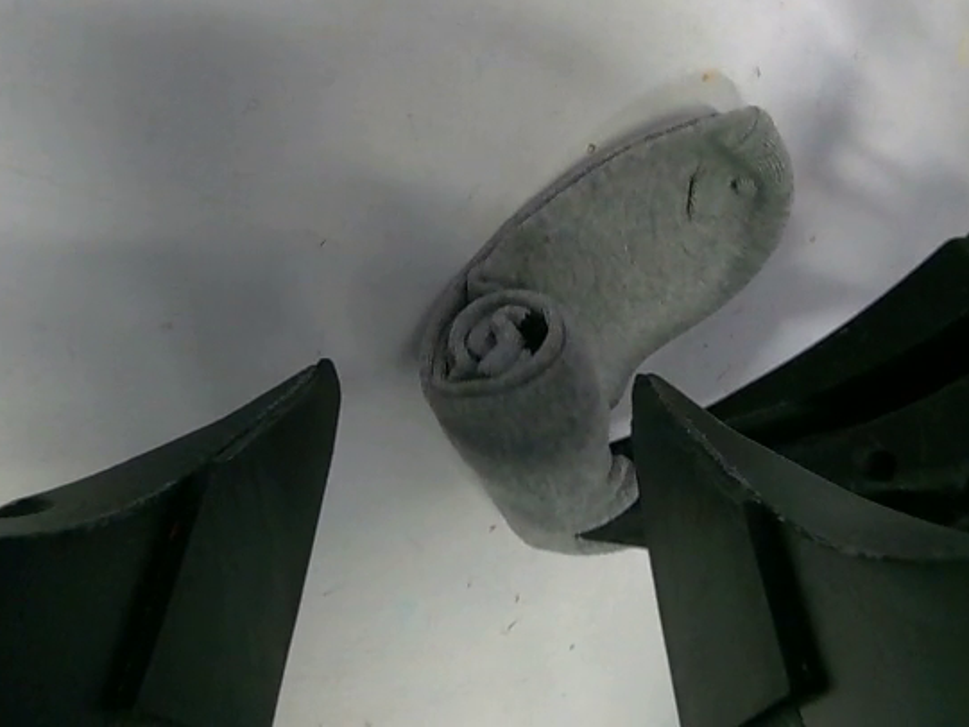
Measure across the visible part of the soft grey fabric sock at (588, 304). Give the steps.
Actual size ≈ 11.4 cm
Opposite edges: (487, 486), (692, 119)
Apparent size = √((692 - 487)² + (486 - 119)²) = 420 px
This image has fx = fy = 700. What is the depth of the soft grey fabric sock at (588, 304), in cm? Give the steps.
Depth = focal length · actual size / apparent size = 700 · 11.4 / 420 = 19.0 cm
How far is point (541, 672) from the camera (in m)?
0.288
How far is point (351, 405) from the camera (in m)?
0.178
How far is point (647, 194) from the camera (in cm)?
19.6
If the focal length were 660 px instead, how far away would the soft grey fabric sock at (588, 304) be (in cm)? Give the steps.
Depth = focal length · actual size / apparent size = 660 · 11.4 / 420 = 17.9 cm
